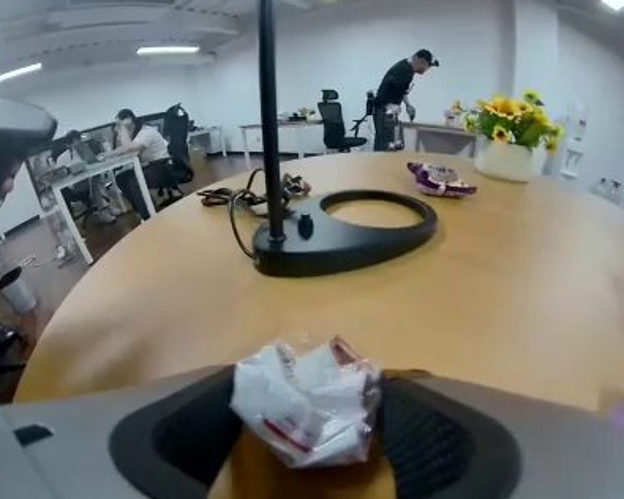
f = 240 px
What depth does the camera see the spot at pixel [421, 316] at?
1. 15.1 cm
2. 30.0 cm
1.
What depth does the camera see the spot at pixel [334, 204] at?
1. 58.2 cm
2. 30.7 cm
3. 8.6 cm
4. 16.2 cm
2.
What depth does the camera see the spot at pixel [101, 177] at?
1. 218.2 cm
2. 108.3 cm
1.
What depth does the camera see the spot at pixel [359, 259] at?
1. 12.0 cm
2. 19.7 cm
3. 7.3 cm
2.
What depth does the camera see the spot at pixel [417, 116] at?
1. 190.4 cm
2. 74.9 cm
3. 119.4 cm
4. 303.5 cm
4.
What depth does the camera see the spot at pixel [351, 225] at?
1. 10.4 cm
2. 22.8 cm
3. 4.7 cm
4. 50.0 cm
2.
